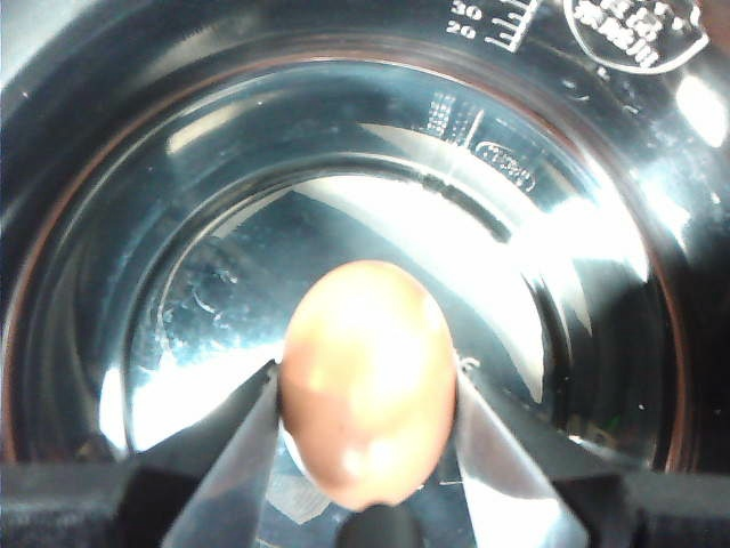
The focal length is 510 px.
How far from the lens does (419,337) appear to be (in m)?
0.116

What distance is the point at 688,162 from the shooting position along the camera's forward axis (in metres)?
0.111

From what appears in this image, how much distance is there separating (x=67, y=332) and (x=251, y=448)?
0.068 meters

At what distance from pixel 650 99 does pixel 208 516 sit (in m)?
0.116

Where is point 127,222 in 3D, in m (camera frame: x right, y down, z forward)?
(-0.065, -0.013, 0.136)

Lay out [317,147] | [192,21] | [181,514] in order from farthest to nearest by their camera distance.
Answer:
[317,147], [192,21], [181,514]

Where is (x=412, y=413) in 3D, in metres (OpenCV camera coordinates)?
(0.008, 0.031, 0.111)

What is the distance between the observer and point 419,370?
0.113 meters

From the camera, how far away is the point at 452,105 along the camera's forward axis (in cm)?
14.2

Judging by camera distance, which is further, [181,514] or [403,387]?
[403,387]

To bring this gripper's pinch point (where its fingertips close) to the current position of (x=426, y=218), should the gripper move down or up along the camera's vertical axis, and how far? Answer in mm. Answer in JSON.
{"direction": "up", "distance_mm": 43}

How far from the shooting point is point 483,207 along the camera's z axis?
163mm

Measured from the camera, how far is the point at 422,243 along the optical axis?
16.6 cm

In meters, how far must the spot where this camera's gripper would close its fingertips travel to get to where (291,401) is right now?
0.026

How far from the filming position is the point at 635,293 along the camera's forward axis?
145 mm

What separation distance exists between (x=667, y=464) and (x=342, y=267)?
0.341ft

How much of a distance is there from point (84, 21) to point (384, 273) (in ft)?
0.256

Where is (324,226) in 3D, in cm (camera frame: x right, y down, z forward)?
(-1.6, -1.5, 16.5)

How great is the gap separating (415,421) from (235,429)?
0.126 feet

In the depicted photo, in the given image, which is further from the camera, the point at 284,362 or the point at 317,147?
the point at 317,147

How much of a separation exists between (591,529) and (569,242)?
0.305 feet

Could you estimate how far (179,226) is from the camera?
0.490ft

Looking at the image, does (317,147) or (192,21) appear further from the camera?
(317,147)

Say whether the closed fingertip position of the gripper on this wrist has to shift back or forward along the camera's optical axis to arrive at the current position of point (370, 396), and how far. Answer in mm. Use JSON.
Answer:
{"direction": "back", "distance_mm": 25}

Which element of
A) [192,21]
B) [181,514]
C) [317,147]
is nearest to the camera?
[181,514]

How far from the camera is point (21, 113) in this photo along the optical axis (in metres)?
0.094

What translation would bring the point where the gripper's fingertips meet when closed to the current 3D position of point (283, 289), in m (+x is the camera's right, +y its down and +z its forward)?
(-0.029, -0.020, 0.031)
